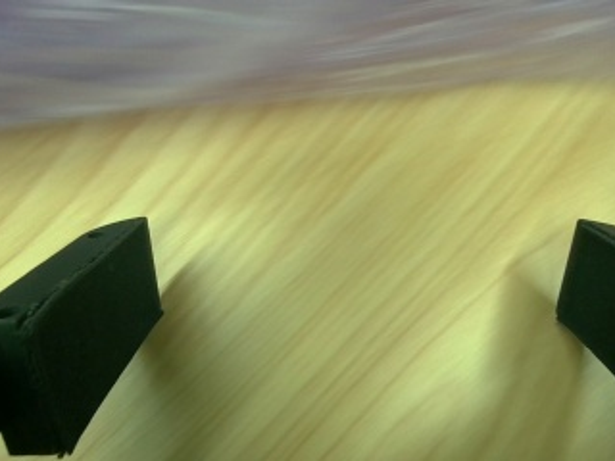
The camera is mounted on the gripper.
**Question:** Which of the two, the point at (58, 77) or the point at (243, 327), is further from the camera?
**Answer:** It would be the point at (58, 77).

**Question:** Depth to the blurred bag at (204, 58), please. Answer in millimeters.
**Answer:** The depth is 128 mm.

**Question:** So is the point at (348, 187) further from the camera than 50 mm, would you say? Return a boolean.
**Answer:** true

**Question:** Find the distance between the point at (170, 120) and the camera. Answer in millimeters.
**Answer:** 119 mm.

